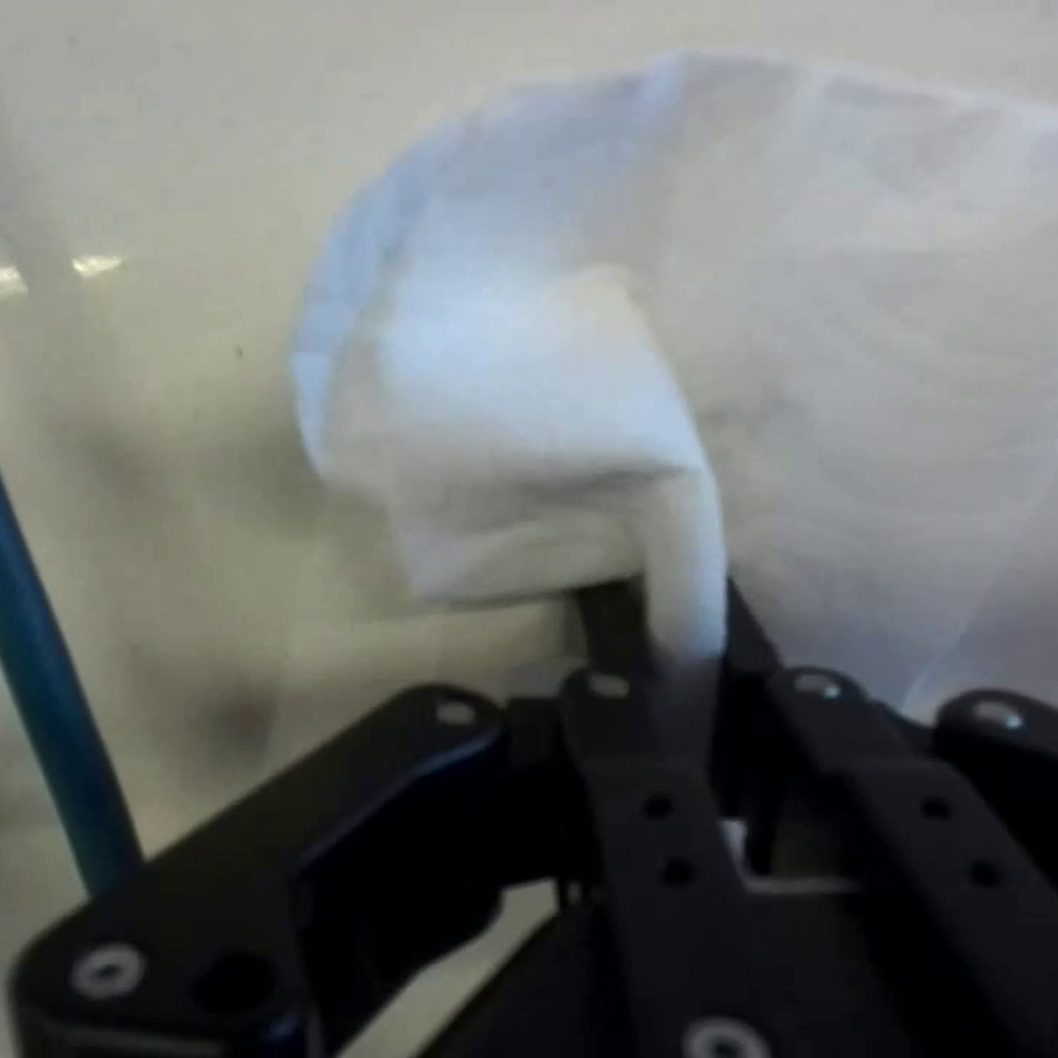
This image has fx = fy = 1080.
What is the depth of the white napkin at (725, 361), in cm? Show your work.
Actual size ≈ 7.9 cm
Edges: (664, 639), (792, 64)
Apparent size = sqrt((792 - 664)^2 + (639 - 64)^2) = 589 px
Distance from the camera = focal length * actual size / apparent size = 1080 * 7.9 / 589 = 14.5 cm
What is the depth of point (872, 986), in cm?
8.5
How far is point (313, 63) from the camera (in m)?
0.143
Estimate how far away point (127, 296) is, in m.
0.155
